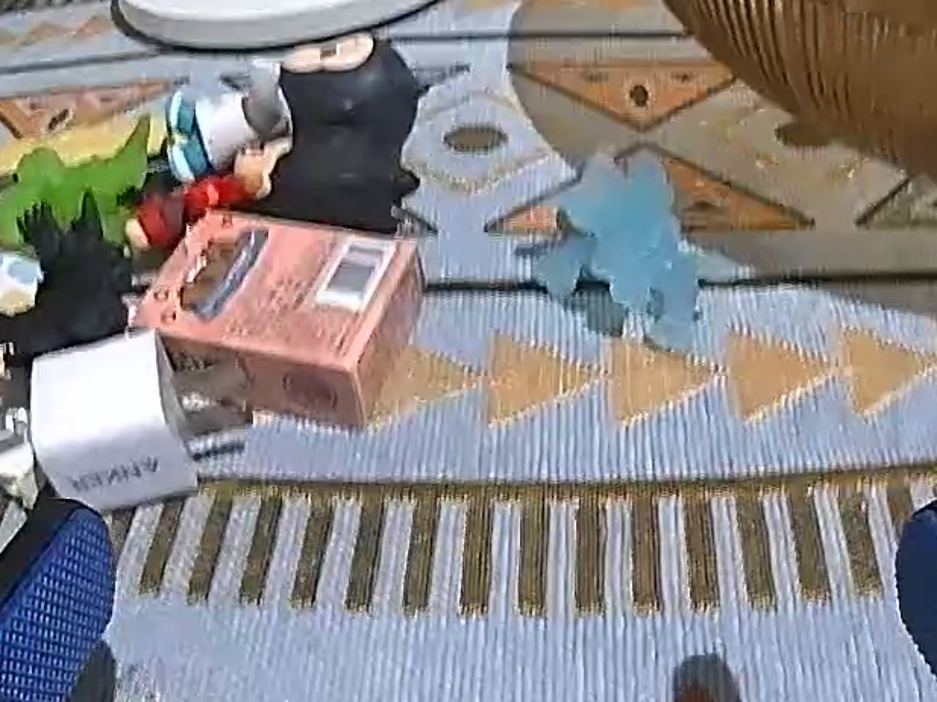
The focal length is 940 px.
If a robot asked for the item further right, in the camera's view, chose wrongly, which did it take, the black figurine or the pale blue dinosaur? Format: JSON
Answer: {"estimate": "the black figurine"}
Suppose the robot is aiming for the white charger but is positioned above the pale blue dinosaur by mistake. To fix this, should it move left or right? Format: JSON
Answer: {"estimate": "left"}
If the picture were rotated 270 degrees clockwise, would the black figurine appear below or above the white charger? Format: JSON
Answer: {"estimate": "above"}
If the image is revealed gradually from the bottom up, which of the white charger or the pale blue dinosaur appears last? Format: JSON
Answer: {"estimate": "the pale blue dinosaur"}
